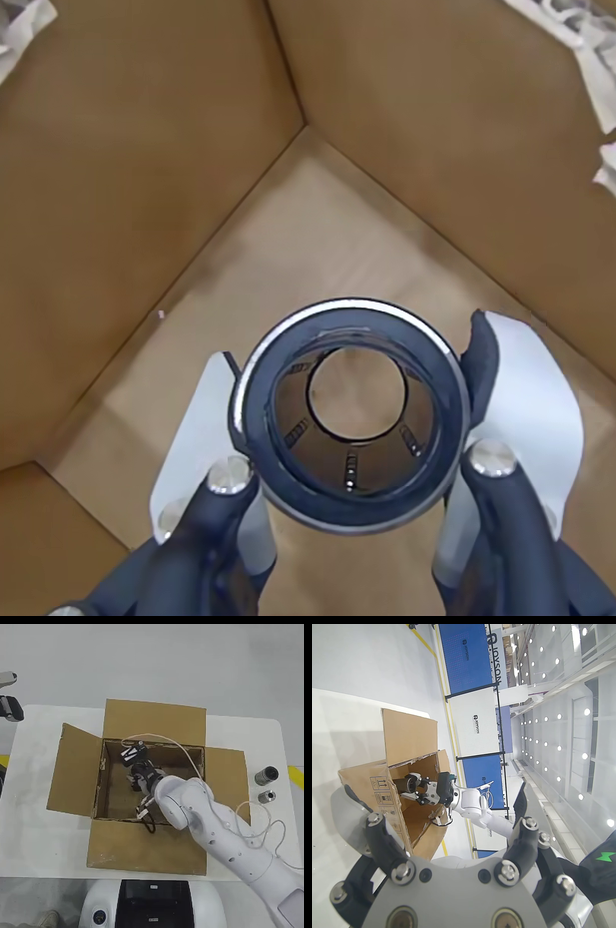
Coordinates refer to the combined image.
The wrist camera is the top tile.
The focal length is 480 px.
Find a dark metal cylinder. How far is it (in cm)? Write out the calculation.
Pixel: (259, 422)
Edges: (290, 314), (418, 515)
Apparent span = sqrt((418 - 290)^2 + (515 - 314)^2) = 238 px
Physical span ≈ 4.7 cm
Depth = focal length * physical span / apparent span = 480 * 4.7 / 238 = 9.5 cm
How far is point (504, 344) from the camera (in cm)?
9.3
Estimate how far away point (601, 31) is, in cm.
7.6
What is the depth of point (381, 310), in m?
0.095
